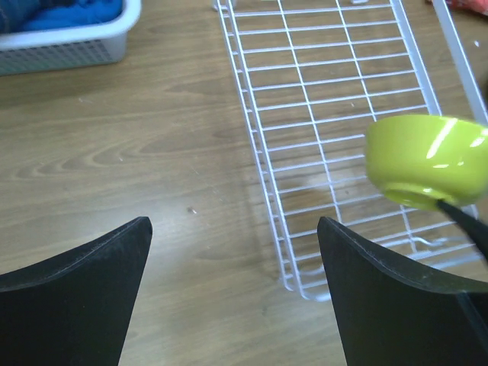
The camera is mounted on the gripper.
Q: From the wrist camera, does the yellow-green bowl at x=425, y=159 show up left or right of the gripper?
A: That's right.
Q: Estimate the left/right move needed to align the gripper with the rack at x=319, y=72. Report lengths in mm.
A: About 115 millimeters right, I think.
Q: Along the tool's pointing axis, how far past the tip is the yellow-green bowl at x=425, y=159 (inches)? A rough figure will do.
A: 3 inches from the fingertips.
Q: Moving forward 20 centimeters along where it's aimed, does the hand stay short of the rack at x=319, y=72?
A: yes
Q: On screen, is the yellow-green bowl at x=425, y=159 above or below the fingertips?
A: In the image, the yellow-green bowl at x=425, y=159 is above the fingertips.
